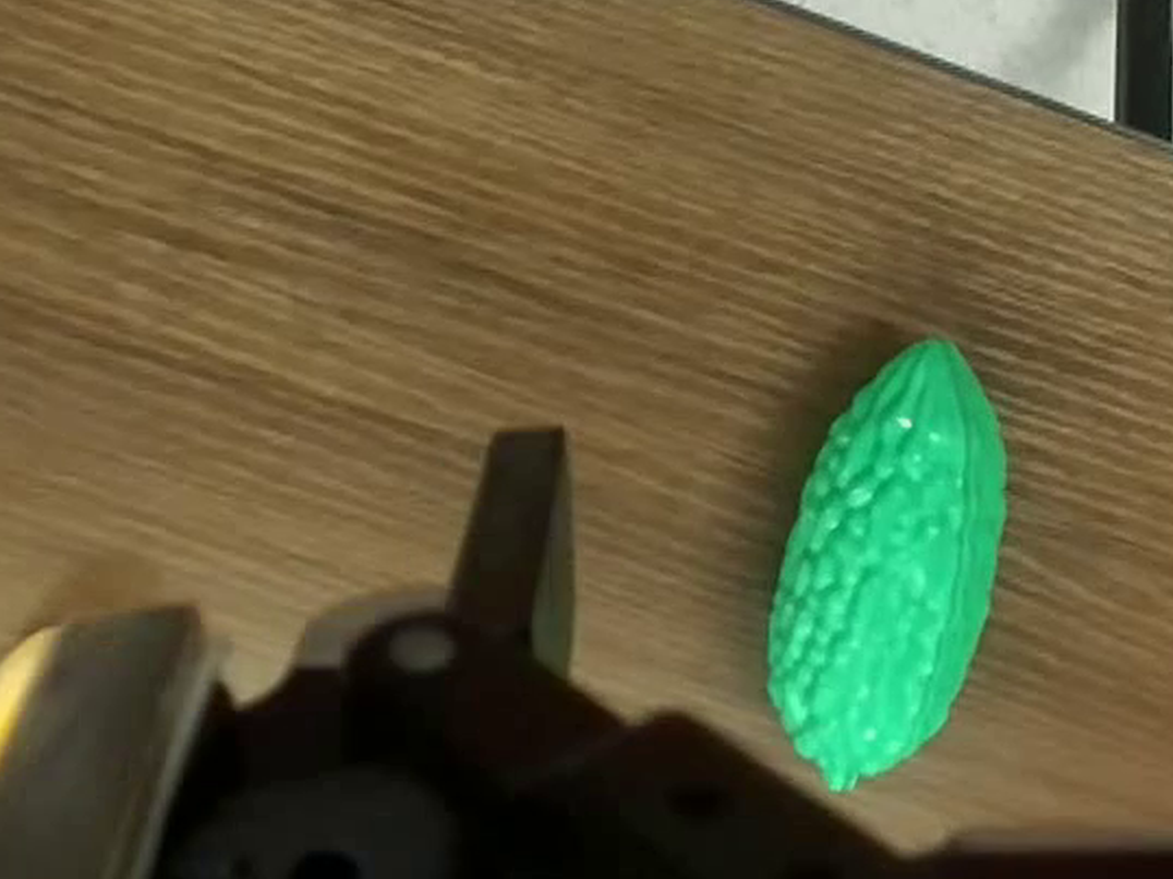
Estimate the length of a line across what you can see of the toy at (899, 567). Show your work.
Real size ≈ 4.4 cm
Edge pixels: (785, 539), (992, 591)
Size in pixels = sqrt((992 - 785)^2 + (591 - 539)^2) = 213 px
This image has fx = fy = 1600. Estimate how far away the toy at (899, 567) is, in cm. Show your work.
Distance from the camera = focal length * real size / size in pixels = 1600 * 4.4 / 213 = 33.1 cm
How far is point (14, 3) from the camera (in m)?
0.32
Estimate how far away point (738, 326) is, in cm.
34.4
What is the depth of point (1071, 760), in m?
0.38
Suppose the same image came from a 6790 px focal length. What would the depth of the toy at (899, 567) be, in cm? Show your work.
Distance from the camera = focal length * real size / size in pixels = 6790 * 4.4 / 213 = 140.3 cm
